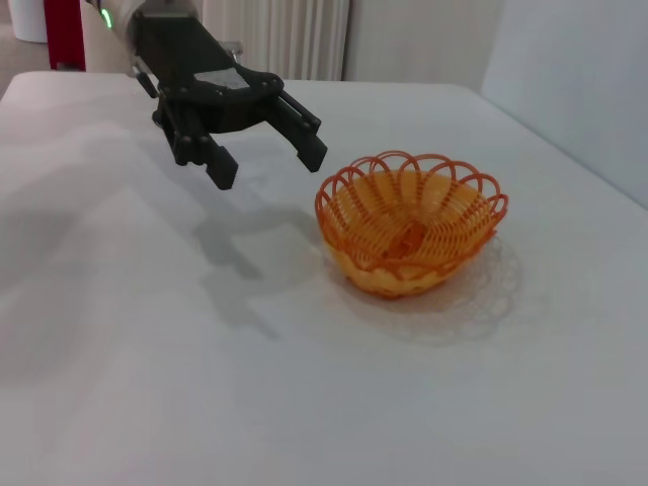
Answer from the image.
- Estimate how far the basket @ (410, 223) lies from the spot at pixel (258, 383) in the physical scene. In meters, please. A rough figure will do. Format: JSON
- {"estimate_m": 0.19}
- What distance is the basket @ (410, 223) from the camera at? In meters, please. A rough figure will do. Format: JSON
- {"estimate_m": 0.47}
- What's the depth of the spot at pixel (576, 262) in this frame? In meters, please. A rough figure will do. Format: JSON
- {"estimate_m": 0.48}
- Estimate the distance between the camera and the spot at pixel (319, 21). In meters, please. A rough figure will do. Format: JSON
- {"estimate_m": 1.69}
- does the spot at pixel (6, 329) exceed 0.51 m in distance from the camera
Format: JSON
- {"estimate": false}
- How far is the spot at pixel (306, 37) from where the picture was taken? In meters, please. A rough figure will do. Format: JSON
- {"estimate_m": 1.70}
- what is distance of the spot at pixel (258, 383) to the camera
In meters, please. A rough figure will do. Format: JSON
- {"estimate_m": 0.33}
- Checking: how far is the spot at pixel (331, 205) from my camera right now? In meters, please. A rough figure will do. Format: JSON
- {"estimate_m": 0.43}
